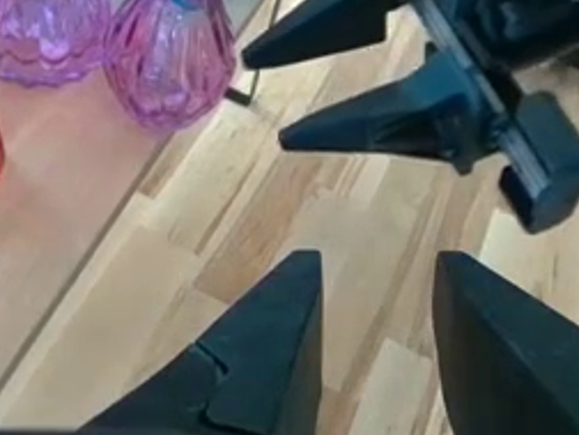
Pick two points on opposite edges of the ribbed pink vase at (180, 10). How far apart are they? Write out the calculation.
True size ≈ 4.9 cm
Endpoints: (120, 10), (226, 10)
Size in pixels = 226 − 120 = 106 px
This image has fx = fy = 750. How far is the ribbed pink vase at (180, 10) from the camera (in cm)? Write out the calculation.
Depth = focal length × true size ÷ size in pixels = 750 × 4.9 ÷ 106 = 34.7 cm
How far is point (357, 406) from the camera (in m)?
0.46
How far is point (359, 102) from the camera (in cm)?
29.3
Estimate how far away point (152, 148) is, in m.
0.35
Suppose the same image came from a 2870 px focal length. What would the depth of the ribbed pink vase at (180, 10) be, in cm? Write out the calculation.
Depth = focal length × true size ÷ size in pixels = 2870 × 4.9 ÷ 106 = 132.7 cm
